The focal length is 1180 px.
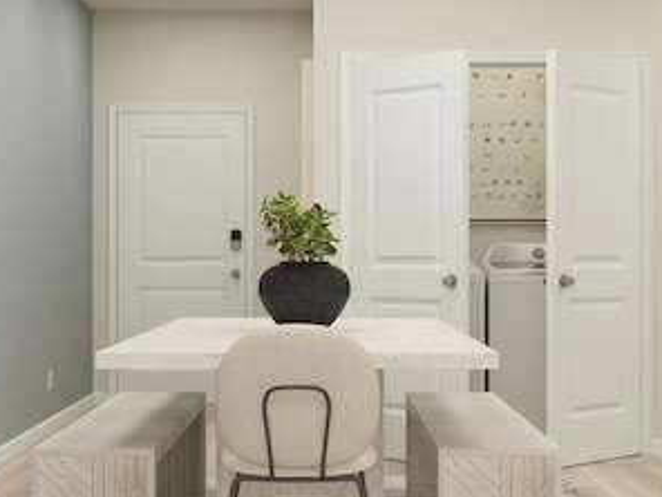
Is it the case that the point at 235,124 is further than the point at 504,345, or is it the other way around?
the point at 235,124

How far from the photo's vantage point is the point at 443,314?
540 centimetres

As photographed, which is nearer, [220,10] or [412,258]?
[412,258]

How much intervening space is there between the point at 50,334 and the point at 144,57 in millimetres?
2163

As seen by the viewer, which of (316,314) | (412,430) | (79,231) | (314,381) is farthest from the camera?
(79,231)

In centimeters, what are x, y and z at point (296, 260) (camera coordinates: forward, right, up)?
(365, -11, -4)

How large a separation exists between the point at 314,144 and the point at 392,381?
1192 mm

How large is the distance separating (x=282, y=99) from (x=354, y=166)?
84.6 inches

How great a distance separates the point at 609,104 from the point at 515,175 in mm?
1278

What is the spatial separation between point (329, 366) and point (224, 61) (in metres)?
5.18

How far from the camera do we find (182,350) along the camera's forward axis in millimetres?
2974

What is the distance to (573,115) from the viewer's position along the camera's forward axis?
5347mm

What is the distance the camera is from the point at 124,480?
3114mm

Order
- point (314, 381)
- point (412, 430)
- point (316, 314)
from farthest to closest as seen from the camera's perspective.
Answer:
point (412, 430)
point (316, 314)
point (314, 381)

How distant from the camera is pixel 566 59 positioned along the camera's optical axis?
17.4 ft

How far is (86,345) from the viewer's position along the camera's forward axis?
7.33 m

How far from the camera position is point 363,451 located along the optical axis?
2.77 meters

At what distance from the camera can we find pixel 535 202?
6704mm

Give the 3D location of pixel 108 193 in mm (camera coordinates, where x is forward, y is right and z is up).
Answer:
(7602, -1437, 353)

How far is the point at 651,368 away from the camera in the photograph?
560 cm

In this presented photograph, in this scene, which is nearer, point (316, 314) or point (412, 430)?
point (316, 314)

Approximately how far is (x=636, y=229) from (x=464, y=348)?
8.83 ft

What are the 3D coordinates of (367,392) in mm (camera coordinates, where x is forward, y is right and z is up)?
(2736, 86, -336)
